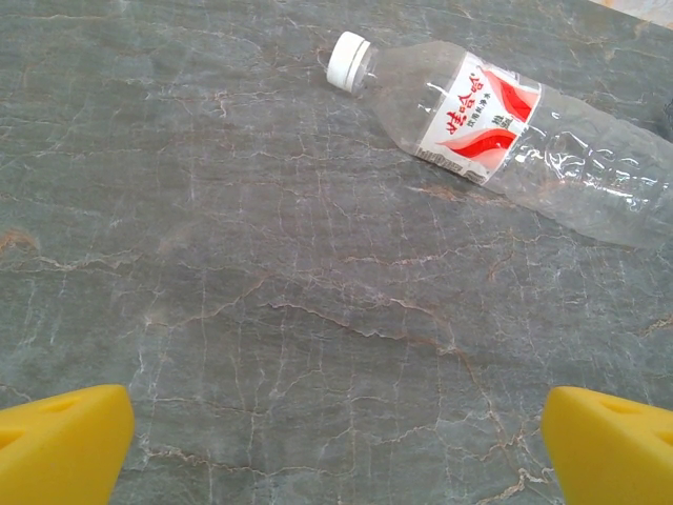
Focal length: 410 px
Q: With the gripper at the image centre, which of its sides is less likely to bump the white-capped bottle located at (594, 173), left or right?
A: left
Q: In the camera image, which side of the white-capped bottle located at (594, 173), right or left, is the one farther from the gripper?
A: right
